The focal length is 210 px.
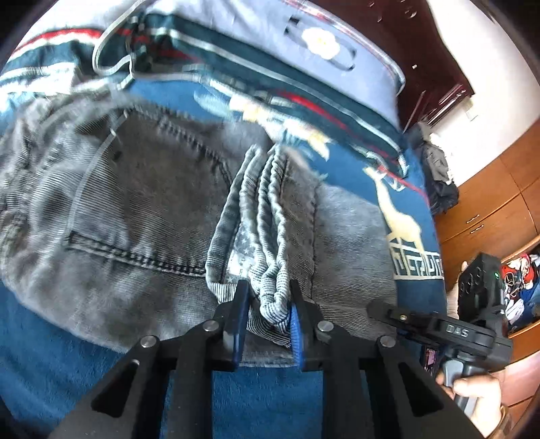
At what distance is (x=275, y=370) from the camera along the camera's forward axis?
0.13 metres

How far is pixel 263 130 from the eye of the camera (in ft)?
0.68

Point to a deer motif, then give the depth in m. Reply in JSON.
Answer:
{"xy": [398, 216], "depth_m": 0.331}

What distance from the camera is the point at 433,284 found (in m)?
0.31

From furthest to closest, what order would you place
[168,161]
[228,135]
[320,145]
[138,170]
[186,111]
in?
[320,145] > [186,111] > [228,135] > [168,161] > [138,170]

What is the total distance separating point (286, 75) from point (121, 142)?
1.083ft

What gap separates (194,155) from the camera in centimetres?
14.7

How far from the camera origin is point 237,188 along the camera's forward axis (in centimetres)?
15.9

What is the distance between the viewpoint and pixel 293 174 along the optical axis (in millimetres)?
187

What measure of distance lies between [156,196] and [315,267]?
0.13 metres

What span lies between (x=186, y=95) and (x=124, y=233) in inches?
8.98

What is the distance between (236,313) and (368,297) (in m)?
0.14

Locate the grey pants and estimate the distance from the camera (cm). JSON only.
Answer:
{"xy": [134, 216], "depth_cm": 10.6}

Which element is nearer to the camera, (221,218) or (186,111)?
(221,218)

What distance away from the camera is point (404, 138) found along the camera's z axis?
0.49 metres

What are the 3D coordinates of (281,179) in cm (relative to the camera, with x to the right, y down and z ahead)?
(1.2, -4.3, 16.8)

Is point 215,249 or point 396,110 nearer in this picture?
point 215,249

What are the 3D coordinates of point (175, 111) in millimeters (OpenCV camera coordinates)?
(-90, -119, 166)

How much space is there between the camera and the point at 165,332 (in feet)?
0.32

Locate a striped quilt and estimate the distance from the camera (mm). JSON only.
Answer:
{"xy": [236, 77], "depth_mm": 274}

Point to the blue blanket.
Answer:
[68, 364]

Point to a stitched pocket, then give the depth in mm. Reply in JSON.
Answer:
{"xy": [141, 250], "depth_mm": 107}
